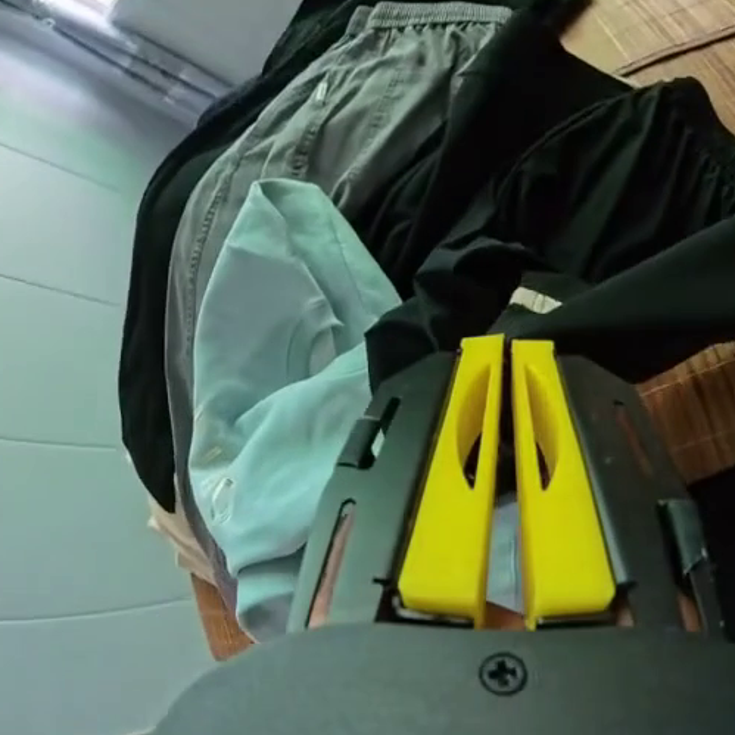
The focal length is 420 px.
Quick one: depth of the surface at column 211, row 50?
about 1772 millimeters
how far away is the surface at column 586, row 240 from the camera in this shot
about 318 millimeters
Is the surface at column 159, row 226 more distant from the camera than 290 millimeters?
yes
